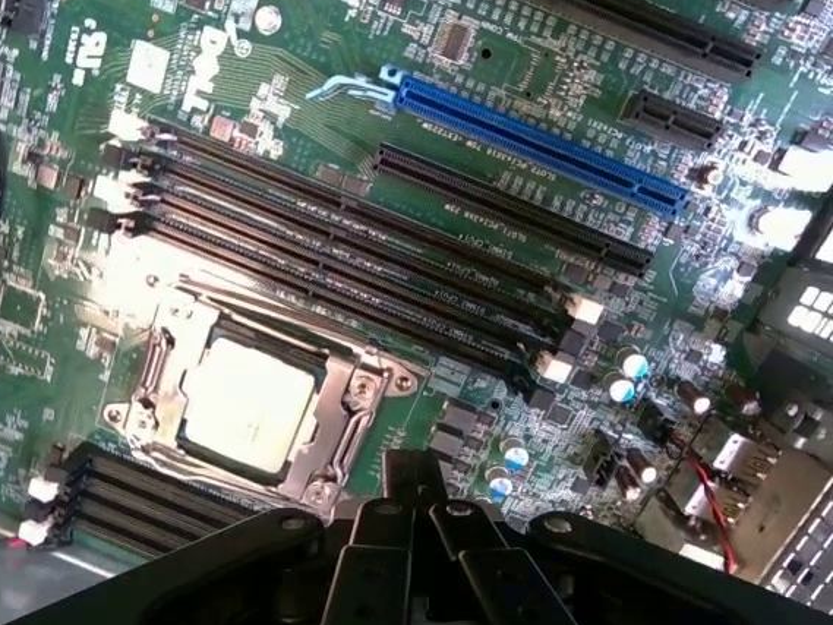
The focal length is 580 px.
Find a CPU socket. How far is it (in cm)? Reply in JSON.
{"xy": [255, 403], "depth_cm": 20.0}
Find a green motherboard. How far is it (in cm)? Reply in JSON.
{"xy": [215, 47], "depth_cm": 17.7}
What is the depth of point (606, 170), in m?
0.165
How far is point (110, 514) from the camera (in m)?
0.224
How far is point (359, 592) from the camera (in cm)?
7.9
